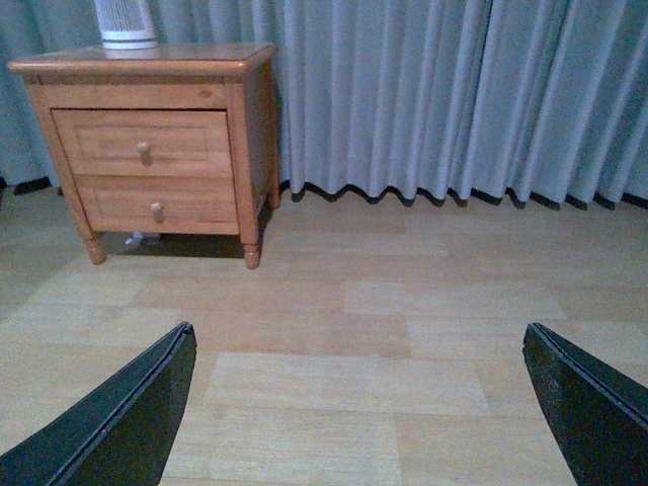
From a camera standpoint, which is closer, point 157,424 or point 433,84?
point 157,424

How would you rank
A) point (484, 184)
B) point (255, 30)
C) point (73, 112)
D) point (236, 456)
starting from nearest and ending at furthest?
1. point (236, 456)
2. point (73, 112)
3. point (255, 30)
4. point (484, 184)

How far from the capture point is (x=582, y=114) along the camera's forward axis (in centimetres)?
111.7

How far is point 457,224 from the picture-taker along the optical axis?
4.210 ft

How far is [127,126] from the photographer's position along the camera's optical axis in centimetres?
84.0

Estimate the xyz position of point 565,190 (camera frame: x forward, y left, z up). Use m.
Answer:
(1.247, -0.752, 0.178)

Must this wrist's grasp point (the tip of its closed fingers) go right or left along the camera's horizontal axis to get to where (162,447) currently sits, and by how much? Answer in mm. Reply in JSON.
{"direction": "left", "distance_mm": 42}

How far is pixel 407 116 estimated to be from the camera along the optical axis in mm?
1182

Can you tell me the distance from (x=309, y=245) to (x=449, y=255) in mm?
399

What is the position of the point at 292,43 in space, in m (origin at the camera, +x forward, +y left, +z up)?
(1.072, 0.086, 0.548)

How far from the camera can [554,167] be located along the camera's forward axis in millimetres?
1241

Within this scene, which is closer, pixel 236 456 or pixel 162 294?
pixel 236 456

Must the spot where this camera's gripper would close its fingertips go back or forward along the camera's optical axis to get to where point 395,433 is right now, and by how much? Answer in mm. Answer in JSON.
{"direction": "forward", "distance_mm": 565}

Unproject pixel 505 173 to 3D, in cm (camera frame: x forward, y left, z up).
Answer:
(126.2, -57.0, 23.4)

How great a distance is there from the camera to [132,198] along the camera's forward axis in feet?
3.00

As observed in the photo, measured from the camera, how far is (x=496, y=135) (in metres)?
1.21

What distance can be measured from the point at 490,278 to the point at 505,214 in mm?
386

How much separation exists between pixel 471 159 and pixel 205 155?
809 mm

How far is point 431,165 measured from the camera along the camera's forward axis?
127.1 cm

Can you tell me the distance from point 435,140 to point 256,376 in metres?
0.87

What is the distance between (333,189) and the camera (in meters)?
1.32

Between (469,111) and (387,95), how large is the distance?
25.2cm

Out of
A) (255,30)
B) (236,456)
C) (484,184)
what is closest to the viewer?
(236,456)

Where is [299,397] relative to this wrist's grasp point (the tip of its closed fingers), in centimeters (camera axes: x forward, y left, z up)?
(62.8, 5.3, -24.8)

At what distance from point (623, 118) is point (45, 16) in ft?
5.41

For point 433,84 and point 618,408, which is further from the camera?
point 433,84

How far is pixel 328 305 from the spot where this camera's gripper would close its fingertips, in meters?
0.86
